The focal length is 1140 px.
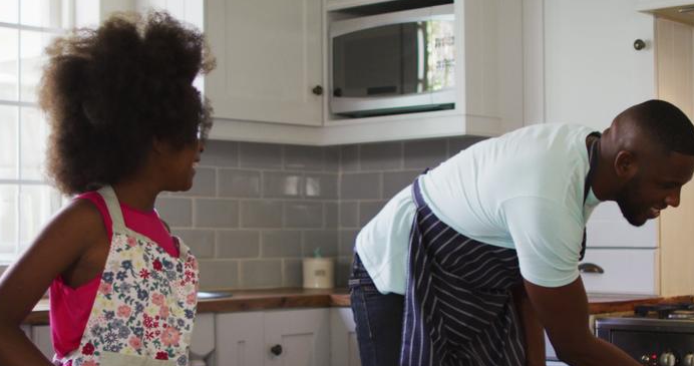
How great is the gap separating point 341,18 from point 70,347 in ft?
7.86

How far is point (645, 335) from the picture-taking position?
9.52 feet

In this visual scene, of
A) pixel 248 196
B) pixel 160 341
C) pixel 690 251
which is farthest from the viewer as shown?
pixel 248 196

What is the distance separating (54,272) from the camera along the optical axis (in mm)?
1711

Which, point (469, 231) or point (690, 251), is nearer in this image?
point (469, 231)

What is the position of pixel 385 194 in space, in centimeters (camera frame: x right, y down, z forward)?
(14, 4, 414)

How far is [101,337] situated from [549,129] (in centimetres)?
91

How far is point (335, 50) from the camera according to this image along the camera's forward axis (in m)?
3.93

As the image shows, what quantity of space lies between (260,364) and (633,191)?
62.9 inches

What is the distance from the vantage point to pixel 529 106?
11.7 ft

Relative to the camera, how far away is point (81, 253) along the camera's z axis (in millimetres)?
1757

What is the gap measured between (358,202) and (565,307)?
7.33ft

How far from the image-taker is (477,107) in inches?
140

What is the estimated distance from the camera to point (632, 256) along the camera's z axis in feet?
11.0

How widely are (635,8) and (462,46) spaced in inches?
21.6

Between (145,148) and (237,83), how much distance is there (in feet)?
5.83

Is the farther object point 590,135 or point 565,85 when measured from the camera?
point 565,85

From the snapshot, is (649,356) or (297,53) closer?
(649,356)

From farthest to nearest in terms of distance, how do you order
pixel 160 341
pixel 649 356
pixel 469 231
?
pixel 649 356, pixel 469 231, pixel 160 341

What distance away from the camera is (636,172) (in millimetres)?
2069

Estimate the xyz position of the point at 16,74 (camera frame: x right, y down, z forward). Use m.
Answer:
(-1.07, -0.35, 3.72)

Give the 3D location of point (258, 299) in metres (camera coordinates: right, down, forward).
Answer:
(-0.26, 0.35, 3.39)

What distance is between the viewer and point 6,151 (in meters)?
3.66
